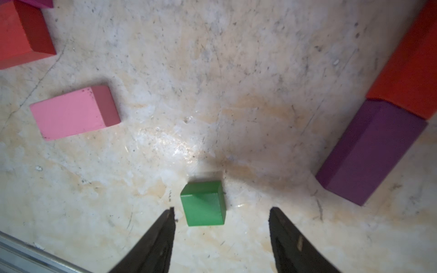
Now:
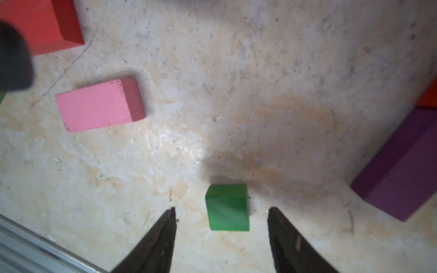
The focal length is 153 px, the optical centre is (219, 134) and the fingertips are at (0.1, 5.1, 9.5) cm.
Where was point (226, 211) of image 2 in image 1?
[204, 207]
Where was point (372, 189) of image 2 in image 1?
[331, 178]
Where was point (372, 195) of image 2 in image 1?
[331, 183]
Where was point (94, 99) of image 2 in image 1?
[67, 107]
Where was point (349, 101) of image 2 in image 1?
[307, 97]
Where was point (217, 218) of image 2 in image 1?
[196, 214]
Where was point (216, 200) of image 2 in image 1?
[194, 197]
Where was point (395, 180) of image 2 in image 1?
[350, 168]
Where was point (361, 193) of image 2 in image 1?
[322, 182]
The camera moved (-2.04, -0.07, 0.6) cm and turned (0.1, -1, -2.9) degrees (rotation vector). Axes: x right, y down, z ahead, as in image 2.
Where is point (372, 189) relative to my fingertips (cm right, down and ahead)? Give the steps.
Match in image 1: (331, 178)
Lens distortion: small
Corrected for the turn = (331, 178) rotated by (-0.1, 1, 2.9) degrees = (333, 185)
Shift in x = 333 - 372 = -39 px
Pixels from centre = 333 - 219 = 114 px
Depth = (focal length · move right - pixels from centre · move ahead) / shift = (153 · (-2.04) - 114 · 0.6) / (-39) = (-312.12 - 68.4) / (-39) = -380.52 / (-39) = 9.8 cm
Right of the camera ≈ 9.9 cm
Down from the camera ≈ 3.3 cm
From the fingertips = (right, down, depth) - fingertips = (9.9, 3.3, 9.8) - (0.1, 5.1, 9.5) = (9.8, -1.8, 0.3) cm
Between the fingers? no
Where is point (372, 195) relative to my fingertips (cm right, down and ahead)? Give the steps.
Match in image 1: (331, 183)
Lens distortion: small
Corrected for the turn = (331, 183) rotated by (-0.1, 1, 2.9) degrees = (333, 190)
Shift in x = 333 - 372 = -39 px
Pixels from centre = 333 - 219 = 114 px
Depth = (focal length · move right - pixels from centre · move ahead) / shift = (153 · (-2.04) - 114 · 0.6) / (-39) = (-312.12 - 68.4) / (-39) = -380.52 / (-39) = 9.8 cm
Right of the camera ≈ 9.9 cm
Down from the camera ≈ 3.6 cm
From the fingertips = (right, down, depth) - fingertips = (9.9, 3.6, 9.8) - (0.1, 5.1, 9.5) = (9.8, -1.5, 0.3) cm
Between the fingers? no
